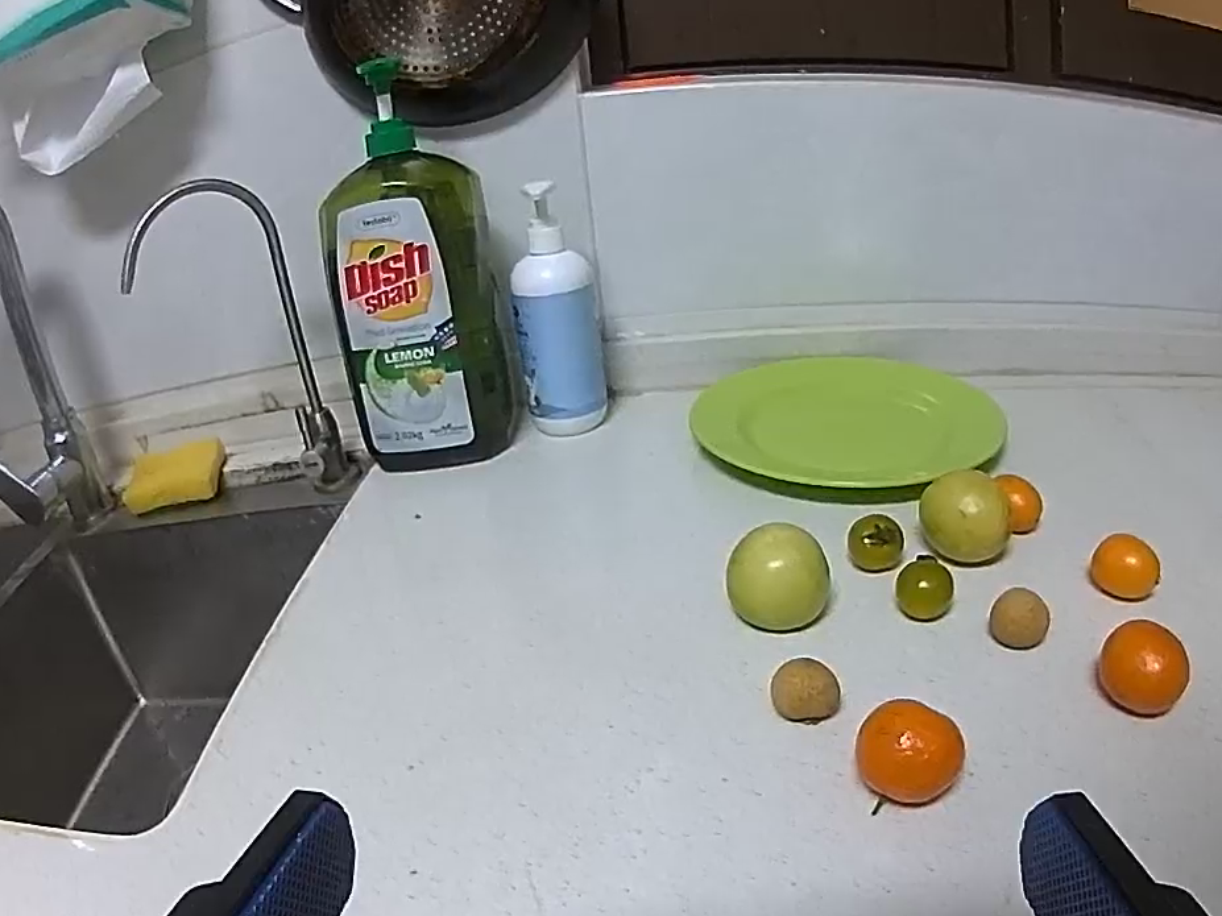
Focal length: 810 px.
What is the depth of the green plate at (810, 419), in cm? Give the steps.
Actual span ≈ 22.2 cm
Edges: (690, 423), (1006, 423)
Span in the image = 1006 − 690 = 316 px
Distance from the camera = focal length × actual span / span in the image = 810 × 22.2 / 316 = 56.9 cm
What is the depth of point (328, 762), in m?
0.33
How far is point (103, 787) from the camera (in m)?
0.59
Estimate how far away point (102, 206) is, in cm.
54.2
